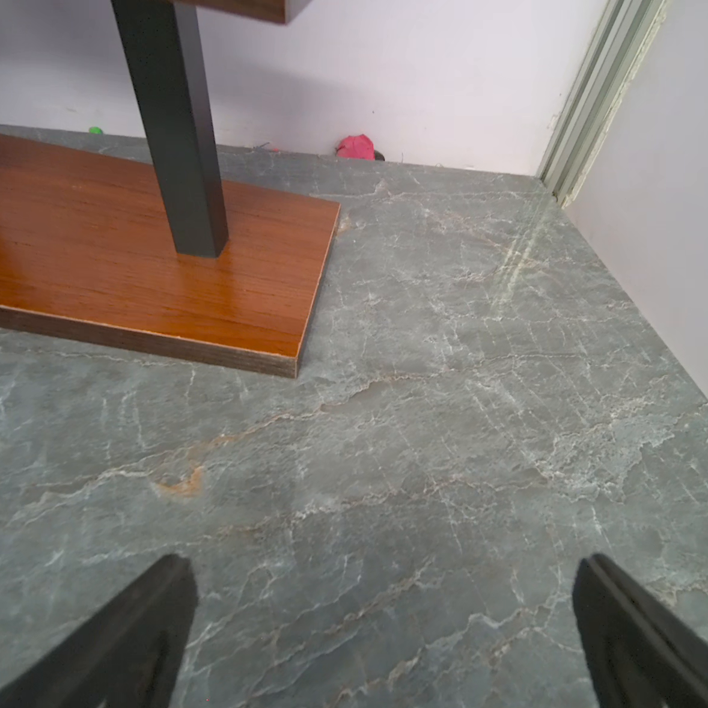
<question>Determine the left-right offset of the stepped wooden stand seen at (82, 269) from the fingertips.
a) 0.164 metres to the right
b) 0.164 metres to the left</question>
<answer>b)</answer>
<question>In the approach direction, what's the distance between the fingertips and the stepped wooden stand seen at (82, 269)?
a) 0.155 metres
b) 0.340 metres</question>
<answer>a)</answer>
<question>How far do you have to raise or lower the gripper, in its own frame, to point straight at the stepped wooden stand seen at (82, 269)?
a) 0.028 metres up
b) 0.028 metres down</question>
<answer>a)</answer>
